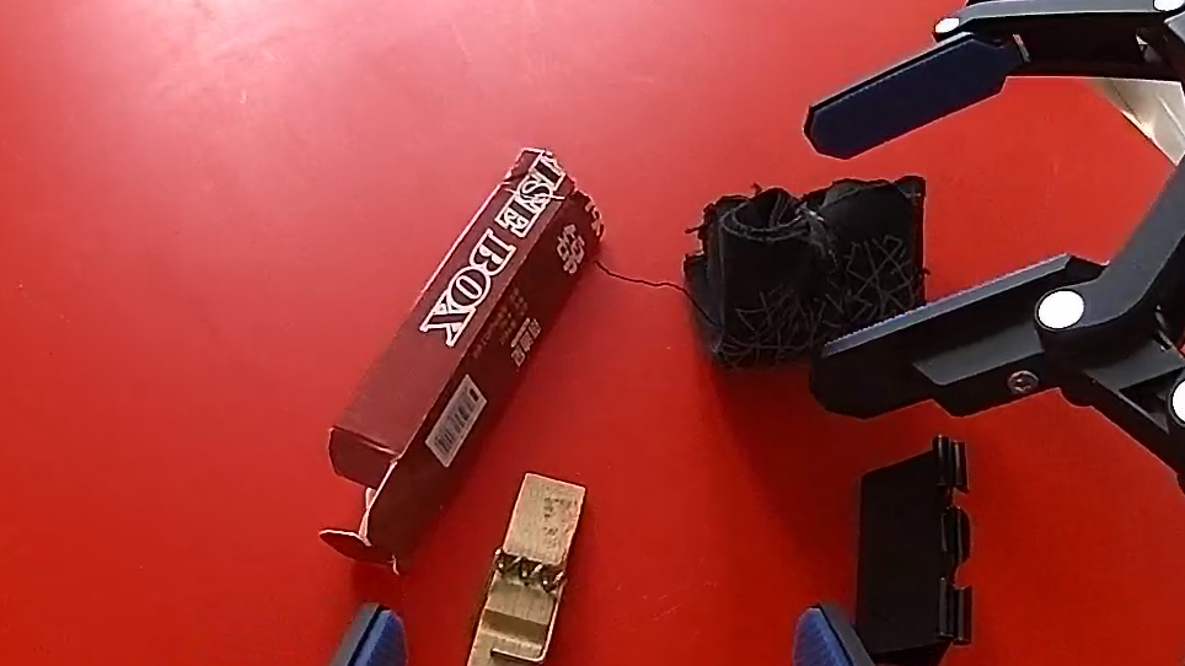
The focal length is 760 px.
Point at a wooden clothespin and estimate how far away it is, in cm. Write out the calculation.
Position in the image: (515, 642)
Edge pixels: (475, 627), (549, 647)
Span in the image = sqrt((549 - 475)^2 + (647 - 627)^2) = 77 px
True span: about 1.3 cm
Depth = focal length * true span / span in the image = 760 * 1.3 / 77 = 12.8 cm
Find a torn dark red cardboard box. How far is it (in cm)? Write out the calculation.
Position in the image: (462, 359)
Edge pixels: (401, 324), (512, 396)
Span in the image = sqrt((512 - 401)^2 + (396 - 324)^2) = 132 px
True span: about 2.6 cm
Depth = focal length * true span / span in the image = 760 * 2.6 / 132 = 15.0 cm
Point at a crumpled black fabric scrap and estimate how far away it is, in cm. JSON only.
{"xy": [802, 266], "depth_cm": 13.7}
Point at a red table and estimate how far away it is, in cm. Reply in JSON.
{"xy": [100, 92], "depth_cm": 18.0}
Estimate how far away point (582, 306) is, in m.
0.17
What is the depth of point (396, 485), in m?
0.13
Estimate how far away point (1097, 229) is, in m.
0.22
